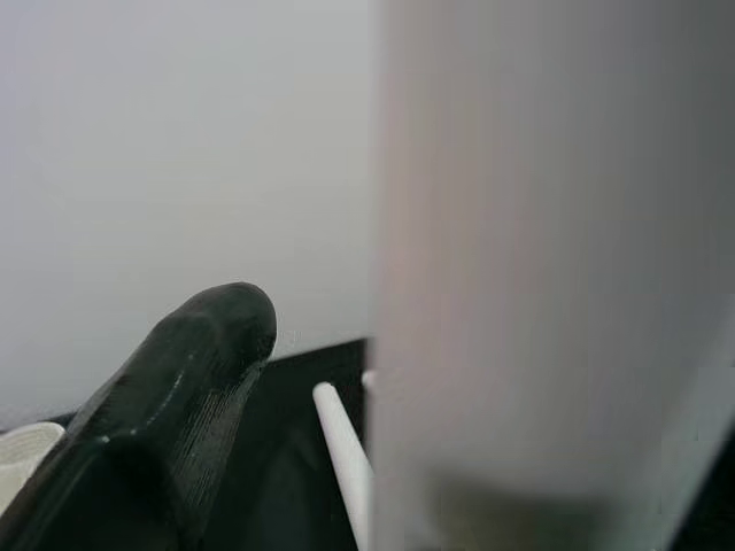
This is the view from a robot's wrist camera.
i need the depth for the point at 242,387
Maybe 7.8 cm.
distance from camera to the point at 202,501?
I'd estimate 6.6 cm.
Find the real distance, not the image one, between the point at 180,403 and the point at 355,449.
~44.3 cm
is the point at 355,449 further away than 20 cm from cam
yes
